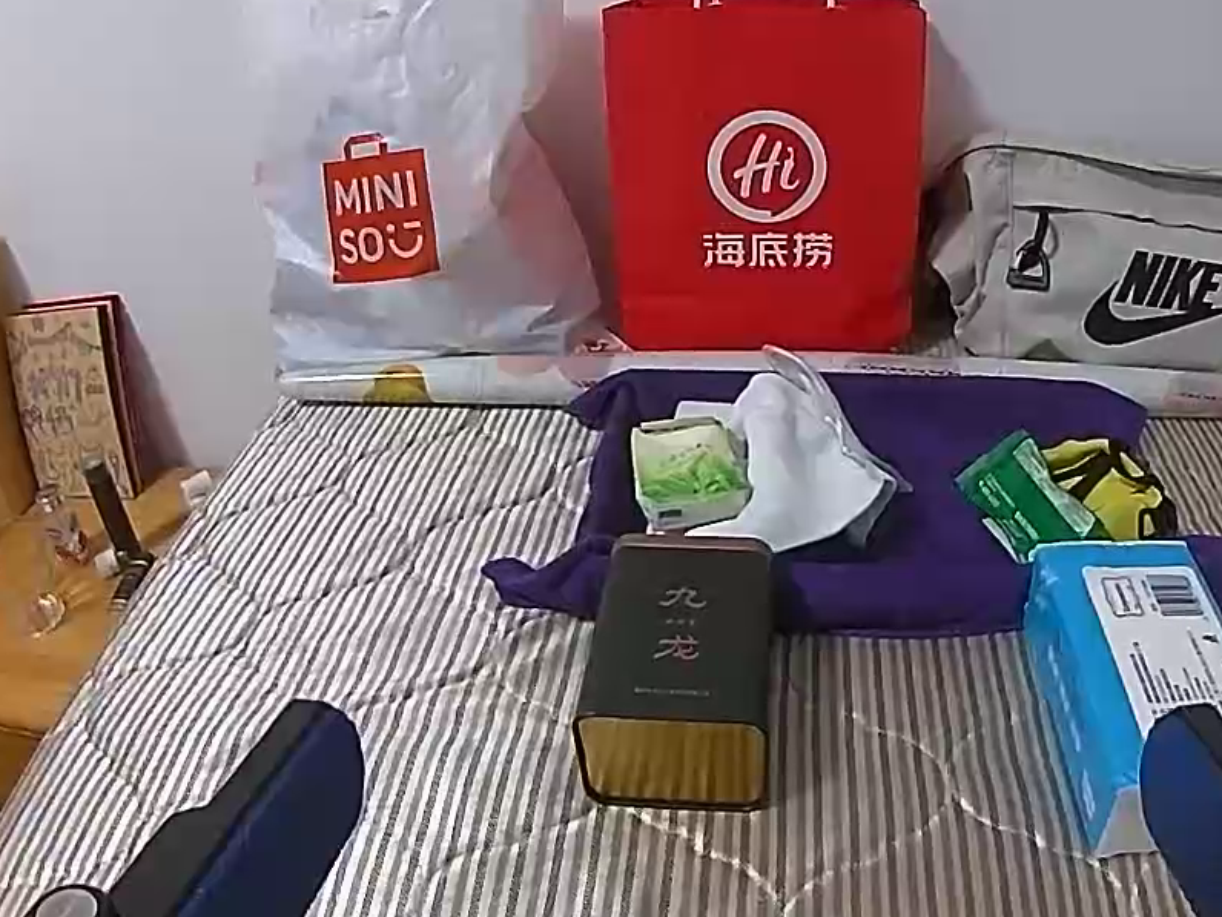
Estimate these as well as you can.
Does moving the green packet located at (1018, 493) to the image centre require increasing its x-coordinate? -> no
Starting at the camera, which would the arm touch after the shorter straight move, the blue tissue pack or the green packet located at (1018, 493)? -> the blue tissue pack
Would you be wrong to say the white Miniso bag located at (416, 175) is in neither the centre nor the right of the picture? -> no
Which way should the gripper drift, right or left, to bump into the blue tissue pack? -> right
